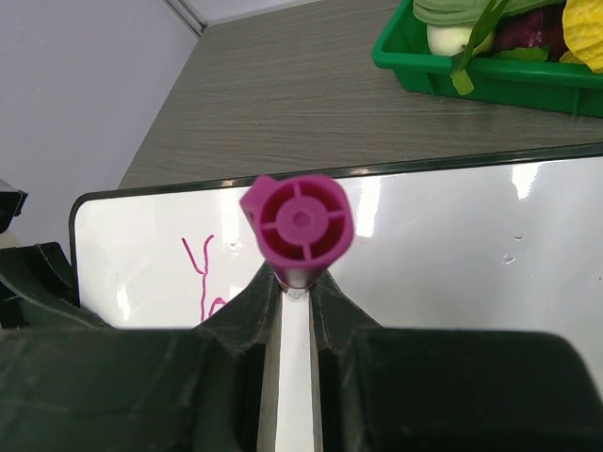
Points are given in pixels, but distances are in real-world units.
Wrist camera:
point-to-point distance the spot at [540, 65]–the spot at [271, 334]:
295 millimetres
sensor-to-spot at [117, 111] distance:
707 millimetres
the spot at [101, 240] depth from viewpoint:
273 millimetres
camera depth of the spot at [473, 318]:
166 millimetres
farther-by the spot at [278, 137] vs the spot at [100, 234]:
219 millimetres
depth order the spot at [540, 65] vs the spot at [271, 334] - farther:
the spot at [540, 65]
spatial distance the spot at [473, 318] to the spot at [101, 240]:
253 millimetres
